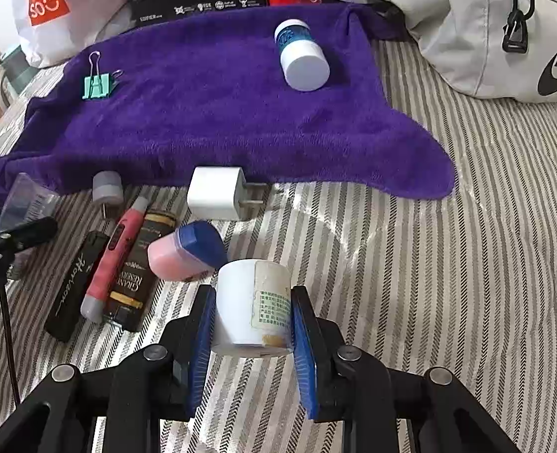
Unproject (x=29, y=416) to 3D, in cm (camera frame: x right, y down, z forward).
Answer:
(-5.4, 4.4, 4.1)

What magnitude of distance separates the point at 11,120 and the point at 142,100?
28.8 cm

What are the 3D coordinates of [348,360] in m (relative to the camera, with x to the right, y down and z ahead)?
(0.019, 0.035, 0.074)

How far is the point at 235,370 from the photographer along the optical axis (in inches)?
5.66

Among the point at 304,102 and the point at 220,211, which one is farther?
the point at 304,102

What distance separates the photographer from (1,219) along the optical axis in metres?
0.158

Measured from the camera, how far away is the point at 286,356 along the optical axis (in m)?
0.146

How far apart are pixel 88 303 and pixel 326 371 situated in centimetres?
15.0

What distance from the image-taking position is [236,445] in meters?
0.123

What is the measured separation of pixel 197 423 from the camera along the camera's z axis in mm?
130

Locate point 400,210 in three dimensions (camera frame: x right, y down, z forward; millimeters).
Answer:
(75, -9, 177)

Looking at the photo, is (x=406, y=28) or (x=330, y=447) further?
(x=406, y=28)

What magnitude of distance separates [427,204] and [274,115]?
5.05 inches

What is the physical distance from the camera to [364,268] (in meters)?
0.164

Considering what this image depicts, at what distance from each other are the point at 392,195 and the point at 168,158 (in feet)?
0.468

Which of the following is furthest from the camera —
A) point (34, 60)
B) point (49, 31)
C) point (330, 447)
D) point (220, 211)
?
point (34, 60)

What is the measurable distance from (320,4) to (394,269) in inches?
10.52

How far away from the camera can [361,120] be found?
0.580 ft

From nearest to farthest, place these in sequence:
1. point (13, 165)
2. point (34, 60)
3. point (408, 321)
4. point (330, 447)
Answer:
point (330, 447) < point (408, 321) < point (13, 165) < point (34, 60)

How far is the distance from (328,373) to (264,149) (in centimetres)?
12.8

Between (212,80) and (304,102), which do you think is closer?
(304,102)

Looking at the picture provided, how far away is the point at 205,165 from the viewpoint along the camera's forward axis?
0.597ft

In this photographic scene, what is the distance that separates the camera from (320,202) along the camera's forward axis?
0.609 feet
